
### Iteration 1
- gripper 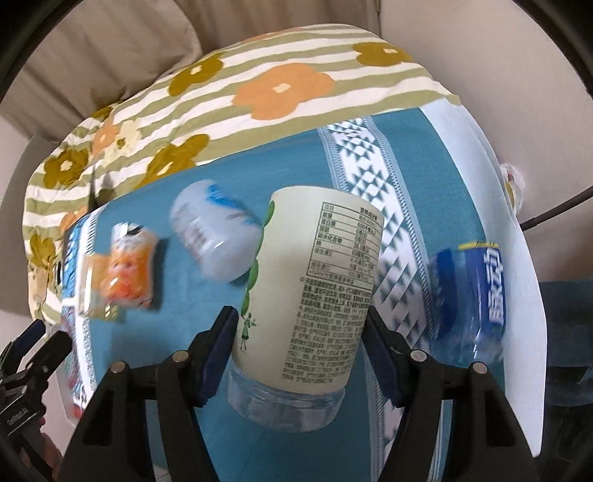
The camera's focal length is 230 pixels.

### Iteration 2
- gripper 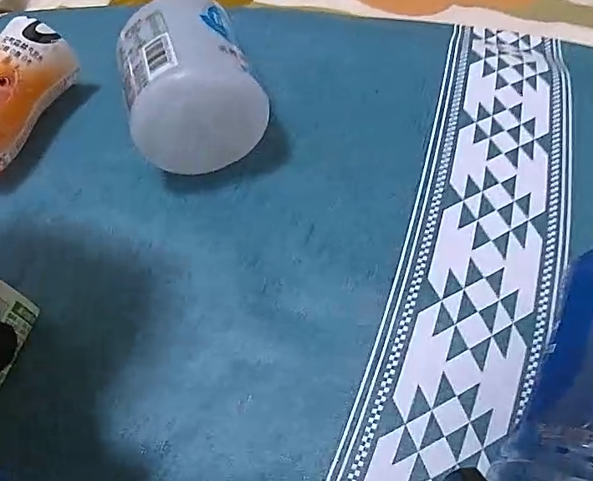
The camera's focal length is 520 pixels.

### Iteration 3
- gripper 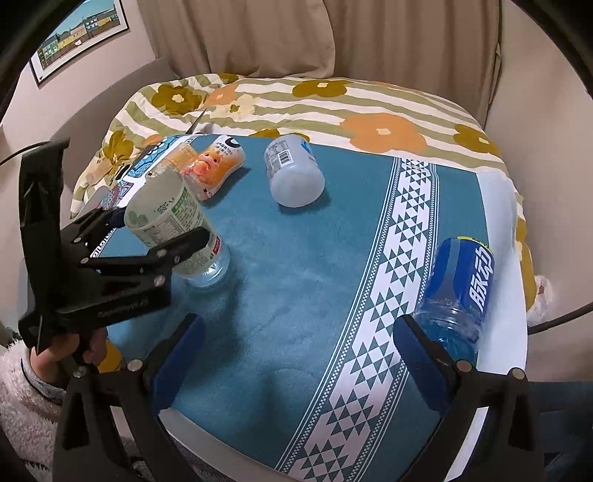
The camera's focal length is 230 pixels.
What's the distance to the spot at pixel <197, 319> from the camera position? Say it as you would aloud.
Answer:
ninety-six millimetres
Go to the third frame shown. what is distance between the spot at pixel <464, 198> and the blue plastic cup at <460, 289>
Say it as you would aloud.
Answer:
one hundred ninety-two millimetres
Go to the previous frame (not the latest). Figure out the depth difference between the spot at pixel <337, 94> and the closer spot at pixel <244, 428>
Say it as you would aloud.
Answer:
eighty-two millimetres
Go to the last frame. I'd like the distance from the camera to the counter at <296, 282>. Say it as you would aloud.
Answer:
two hundred twenty millimetres
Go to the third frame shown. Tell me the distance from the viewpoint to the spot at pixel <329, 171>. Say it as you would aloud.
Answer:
two hundred ninety-six millimetres
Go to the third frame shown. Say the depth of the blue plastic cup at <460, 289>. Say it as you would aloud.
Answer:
one hundred thirty-three millimetres
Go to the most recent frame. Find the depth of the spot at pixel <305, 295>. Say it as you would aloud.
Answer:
two hundred twelve millimetres
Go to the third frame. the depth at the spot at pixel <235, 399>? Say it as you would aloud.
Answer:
one hundred sixty-six millimetres
